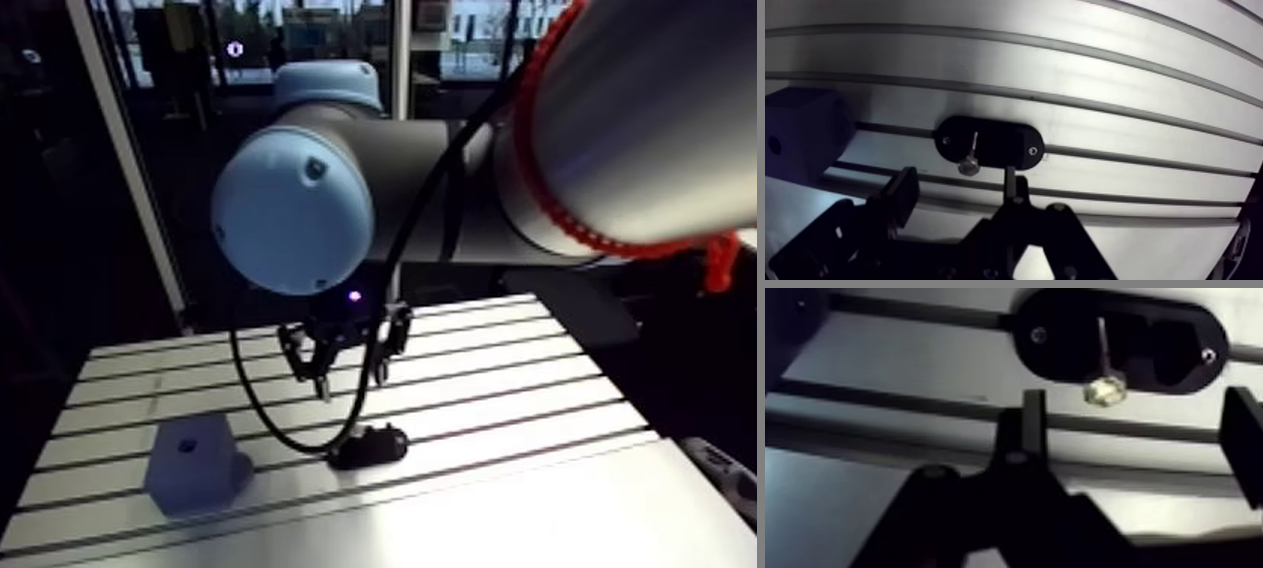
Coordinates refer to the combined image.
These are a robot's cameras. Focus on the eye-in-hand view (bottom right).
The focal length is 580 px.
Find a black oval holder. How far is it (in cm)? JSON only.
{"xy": [1120, 344], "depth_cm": 26.4}
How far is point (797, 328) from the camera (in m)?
0.26
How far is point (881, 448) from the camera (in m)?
0.30
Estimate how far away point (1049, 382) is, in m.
0.28
